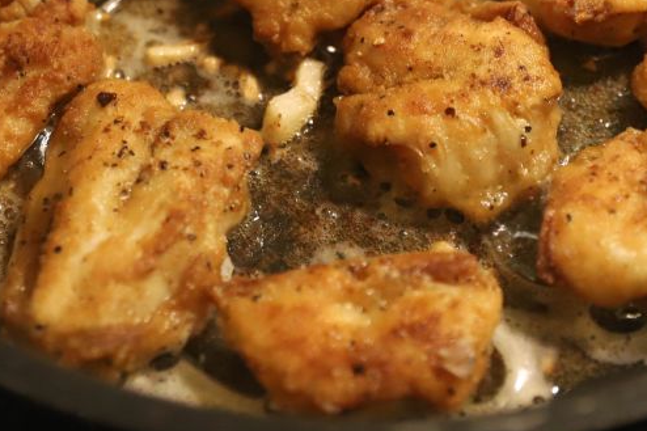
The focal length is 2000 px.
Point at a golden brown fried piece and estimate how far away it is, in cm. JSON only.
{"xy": [127, 227], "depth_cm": 41.8}
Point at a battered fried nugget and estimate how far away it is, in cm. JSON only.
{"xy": [367, 329], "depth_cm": 40.1}
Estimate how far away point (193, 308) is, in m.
0.417
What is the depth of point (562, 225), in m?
0.416
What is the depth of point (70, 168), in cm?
43.0
